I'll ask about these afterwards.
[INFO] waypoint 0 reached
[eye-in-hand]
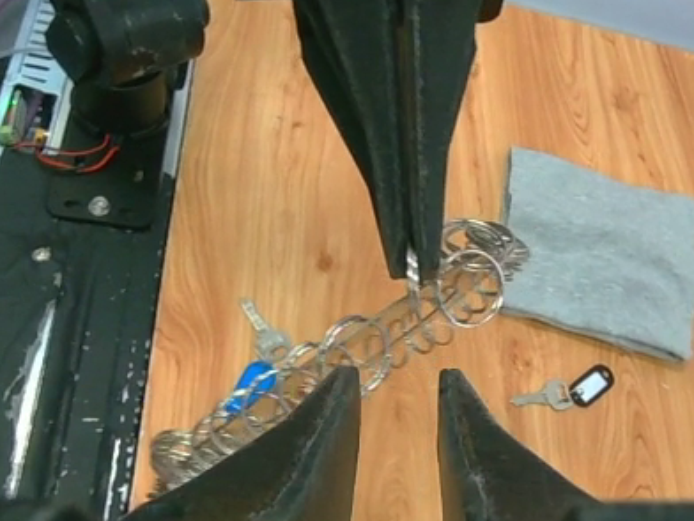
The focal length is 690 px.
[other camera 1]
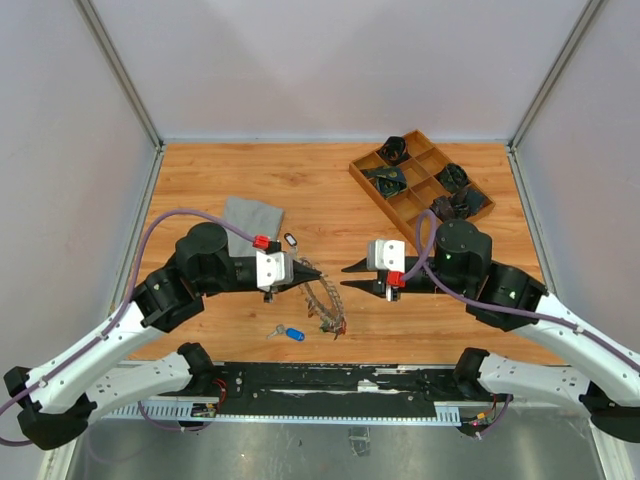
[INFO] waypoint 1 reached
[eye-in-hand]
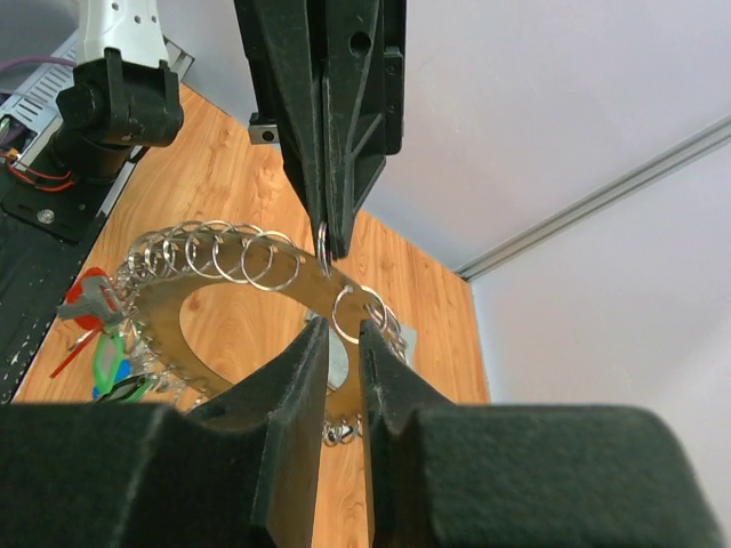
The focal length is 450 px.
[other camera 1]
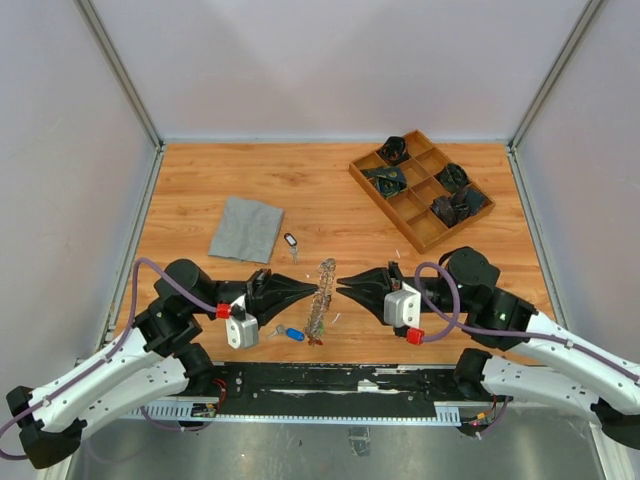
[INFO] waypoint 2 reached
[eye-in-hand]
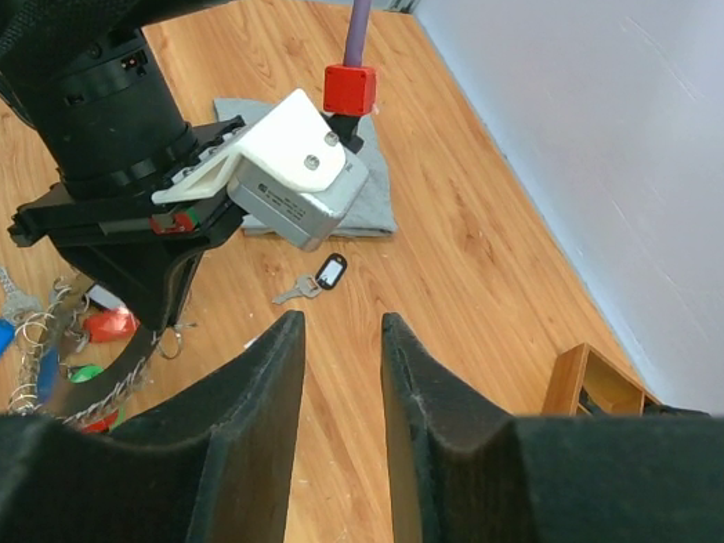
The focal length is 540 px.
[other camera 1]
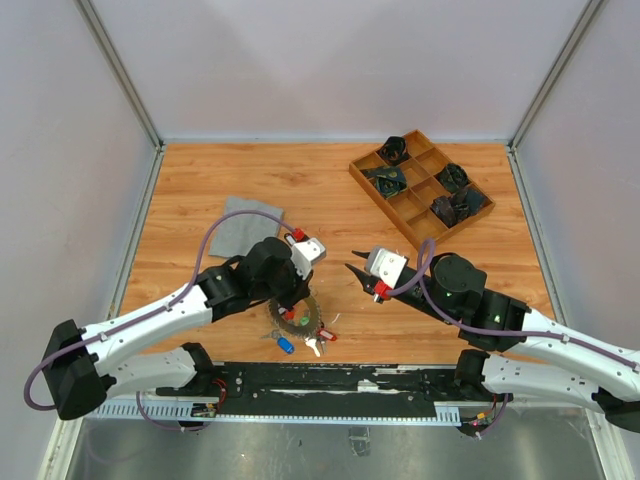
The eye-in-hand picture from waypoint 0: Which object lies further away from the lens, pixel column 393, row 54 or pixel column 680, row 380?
pixel column 680, row 380
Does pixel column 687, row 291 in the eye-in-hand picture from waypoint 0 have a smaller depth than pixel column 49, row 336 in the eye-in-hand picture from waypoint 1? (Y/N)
N
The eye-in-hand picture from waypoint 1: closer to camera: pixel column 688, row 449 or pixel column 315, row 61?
pixel column 315, row 61
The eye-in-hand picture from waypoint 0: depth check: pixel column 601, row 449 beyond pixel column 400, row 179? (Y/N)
Y
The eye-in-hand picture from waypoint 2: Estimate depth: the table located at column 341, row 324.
0.523 meters
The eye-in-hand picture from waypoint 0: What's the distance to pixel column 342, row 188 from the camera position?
0.574 meters
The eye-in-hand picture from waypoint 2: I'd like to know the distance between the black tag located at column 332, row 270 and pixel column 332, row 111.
0.337 meters
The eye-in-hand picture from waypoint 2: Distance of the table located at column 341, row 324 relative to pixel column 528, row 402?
0.227 meters
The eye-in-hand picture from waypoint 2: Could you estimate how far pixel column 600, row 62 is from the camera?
0.684 meters
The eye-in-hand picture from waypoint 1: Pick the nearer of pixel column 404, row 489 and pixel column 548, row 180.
pixel column 404, row 489
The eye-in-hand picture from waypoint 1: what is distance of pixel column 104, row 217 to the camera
0.465 meters
